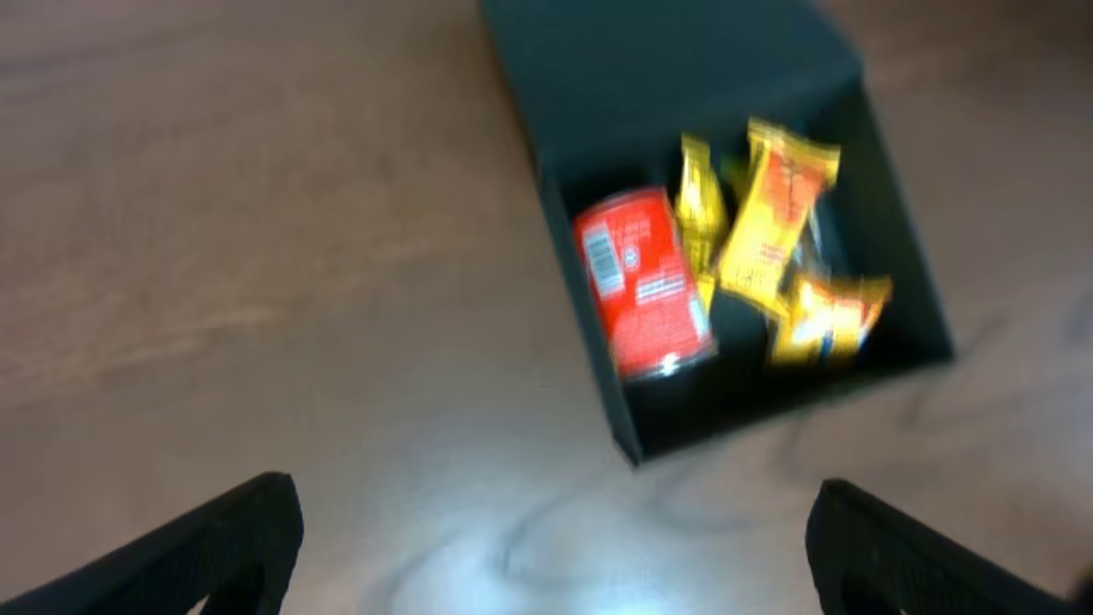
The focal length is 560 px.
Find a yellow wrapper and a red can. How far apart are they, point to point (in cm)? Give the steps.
Yellow wrapper: pixel (794, 164), depth ≈ 34.5 cm
Red can: pixel (654, 318), depth ≈ 31.9 cm
Offset in the image plane ≈ 13.3 cm
Depth offset = 34.5 - 31.9 = 2.6 cm
Distance = sqrt(offset in the image plane^2 + depth offset^2) = sqrt(13.3^2 + 2.6^2) = 13.6 cm
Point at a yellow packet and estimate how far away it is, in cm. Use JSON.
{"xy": [701, 204], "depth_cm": 35.6}
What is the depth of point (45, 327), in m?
0.378
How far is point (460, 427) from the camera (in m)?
0.383
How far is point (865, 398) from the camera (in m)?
0.392
